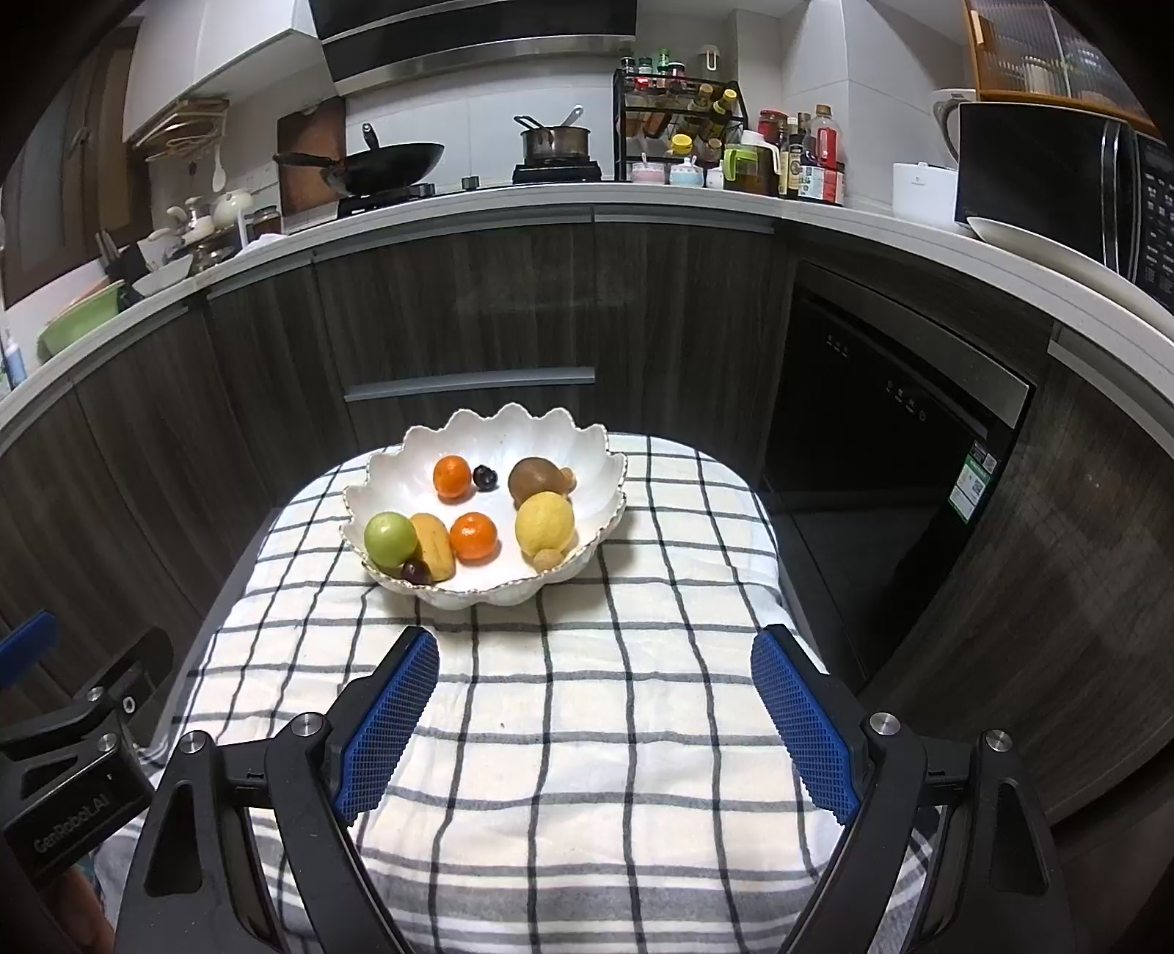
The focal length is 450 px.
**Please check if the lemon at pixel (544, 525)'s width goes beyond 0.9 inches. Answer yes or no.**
yes

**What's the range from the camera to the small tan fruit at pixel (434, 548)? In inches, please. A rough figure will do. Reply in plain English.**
The picture puts the small tan fruit at pixel (434, 548) at a depth of 16 inches.

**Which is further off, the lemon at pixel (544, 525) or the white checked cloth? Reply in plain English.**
Out of the lemon at pixel (544, 525) and the white checked cloth, the one further from the camera is the lemon.

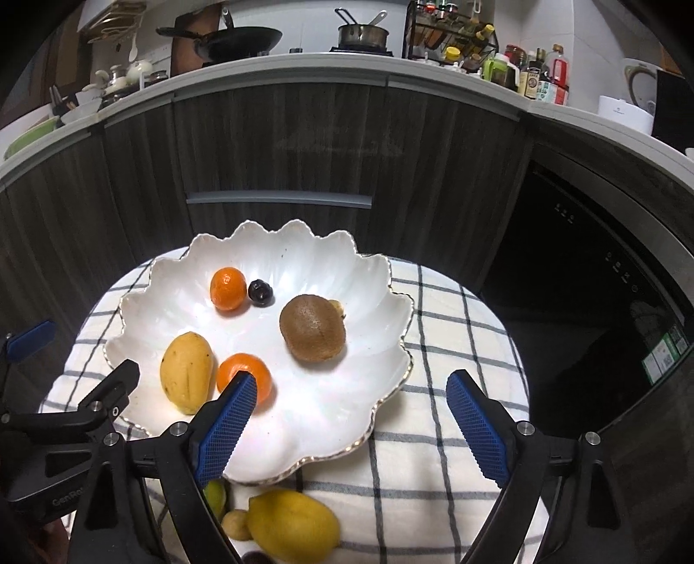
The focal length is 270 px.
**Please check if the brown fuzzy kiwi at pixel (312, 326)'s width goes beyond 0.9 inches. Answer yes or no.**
yes

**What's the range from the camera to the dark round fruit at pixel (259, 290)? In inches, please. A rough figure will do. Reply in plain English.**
The picture puts the dark round fruit at pixel (259, 290) at a depth of 11 inches.

